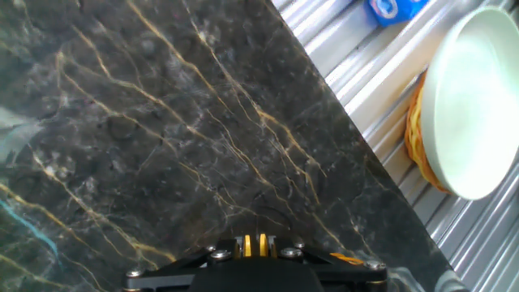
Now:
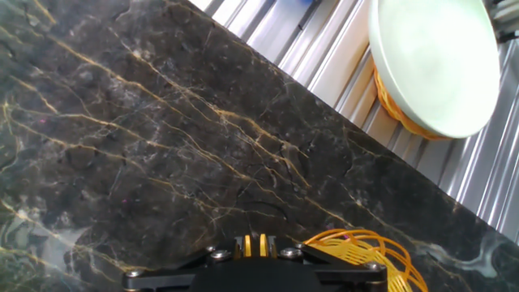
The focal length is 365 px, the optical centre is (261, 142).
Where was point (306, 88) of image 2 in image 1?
[345, 109]
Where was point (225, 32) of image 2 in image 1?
[289, 35]
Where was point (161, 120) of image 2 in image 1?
[206, 108]
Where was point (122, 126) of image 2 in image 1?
[169, 106]
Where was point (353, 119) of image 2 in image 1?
[375, 150]
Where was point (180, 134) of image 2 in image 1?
[219, 126]
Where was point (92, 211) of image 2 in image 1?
[118, 183]
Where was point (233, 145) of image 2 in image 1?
[265, 150]
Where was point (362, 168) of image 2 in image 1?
[369, 197]
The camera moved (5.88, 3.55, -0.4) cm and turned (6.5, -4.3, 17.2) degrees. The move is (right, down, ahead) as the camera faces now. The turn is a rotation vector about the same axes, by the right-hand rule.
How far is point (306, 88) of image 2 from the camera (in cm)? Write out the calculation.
Same point in image 1: (345, 109)
Lens distortion: small
With the camera's turn undone = (345, 109) rotated by (-6.5, 4.3, -17.2) degrees = (366, 122)
Parallax in x = 366 − 306 = 60 px
Pixels from centre = 366 − 261 = 105 px
Depth = (focal length × move right − pixels from centre × move ahead) ÷ parallax = (365 × 5.88 − 105 × (-0.4)) ÷ 60 = (2146.2 − (-42)) ÷ 60 = 2188.2 ÷ 60 = 36.5 cm
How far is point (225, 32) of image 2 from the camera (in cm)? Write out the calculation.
Same point in image 1: (289, 35)
Lens distortion: small
With the camera's turn undone = (289, 35) rotated by (-6.5, 4.3, -17.2) degrees = (289, 70)
Parallax in x = 289 − 225 = 64 px
Pixels from centre = 289 − 261 = 28 px
Depth = (focal length × move right − pixels from centre × move ahead) ÷ parallax = (365 × 5.88 − 28 × (-0.4)) ÷ 64 = (2146.2 − (-11.2)) ÷ 64 = 2157.4 ÷ 64 = 33.7 cm
